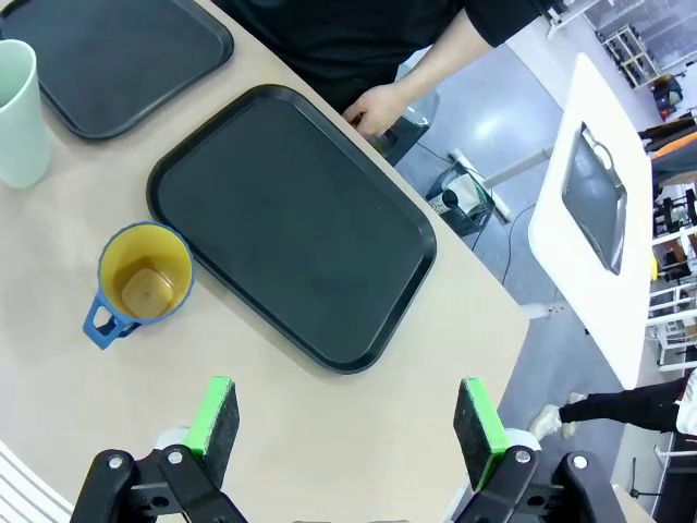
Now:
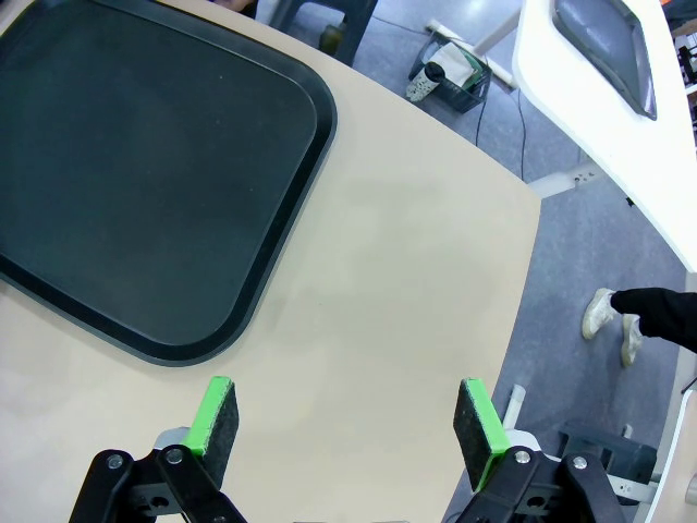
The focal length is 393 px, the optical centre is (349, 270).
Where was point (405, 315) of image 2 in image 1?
[451, 375]
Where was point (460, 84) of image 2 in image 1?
[466, 211]
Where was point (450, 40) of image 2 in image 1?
[467, 171]
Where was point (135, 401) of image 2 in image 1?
[300, 395]
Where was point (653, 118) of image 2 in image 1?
[617, 273]
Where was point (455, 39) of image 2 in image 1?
[471, 170]
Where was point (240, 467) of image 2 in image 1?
[350, 449]
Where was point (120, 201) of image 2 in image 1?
[316, 269]
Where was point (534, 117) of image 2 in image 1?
[520, 248]
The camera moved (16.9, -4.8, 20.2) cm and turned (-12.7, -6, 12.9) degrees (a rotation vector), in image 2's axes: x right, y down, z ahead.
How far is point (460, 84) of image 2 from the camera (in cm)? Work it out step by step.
Same point in image 1: (466, 211)
Lens distortion: too large to triangulate
Depth by eye ≈ 140.3 cm
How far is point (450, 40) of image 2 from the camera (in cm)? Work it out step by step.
Same point in image 1: (467, 171)
Lens distortion: too large to triangulate
Depth by eye ≈ 144.3 cm
